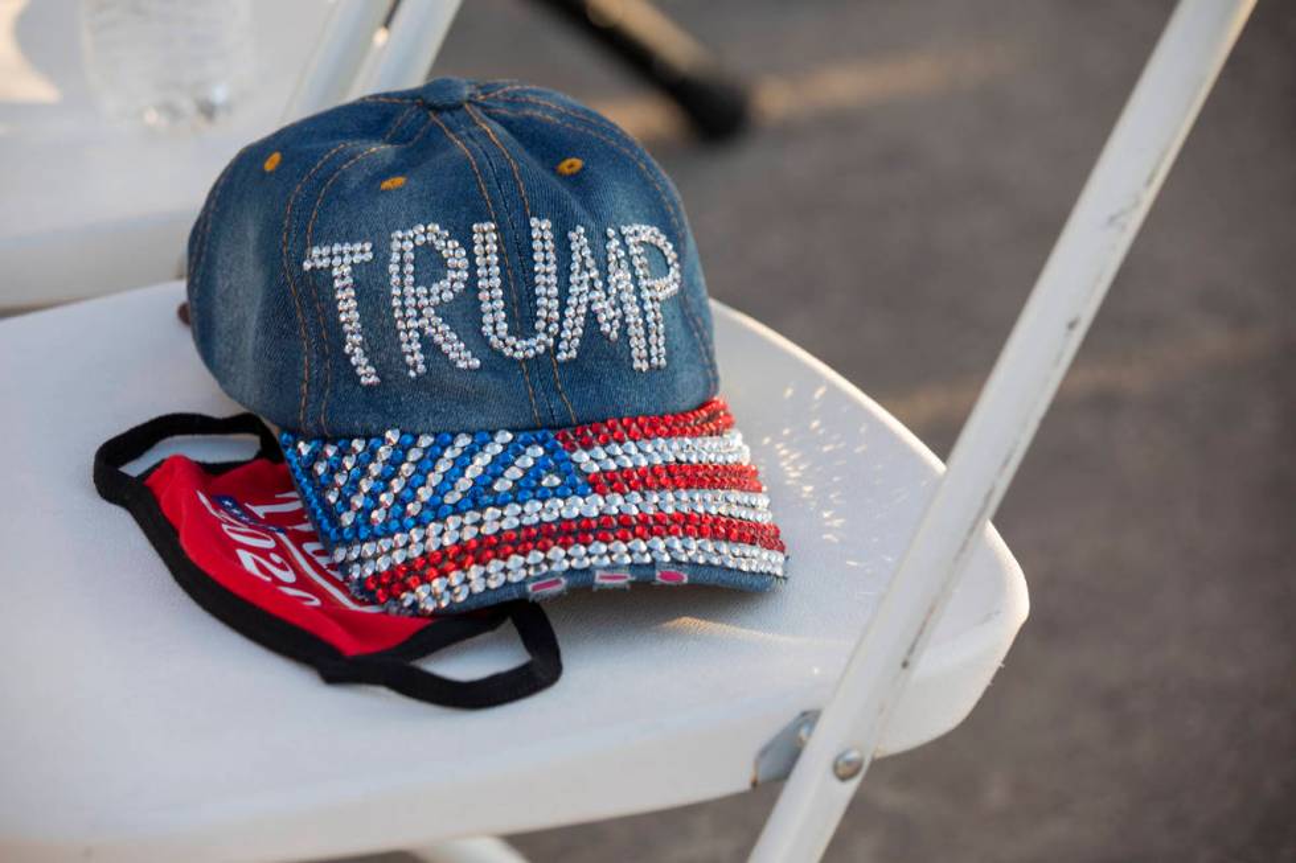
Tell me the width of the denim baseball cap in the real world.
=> 6.8 in
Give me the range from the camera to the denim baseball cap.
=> 33.2 in
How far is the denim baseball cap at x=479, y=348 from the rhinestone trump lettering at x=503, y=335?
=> 0.4 in
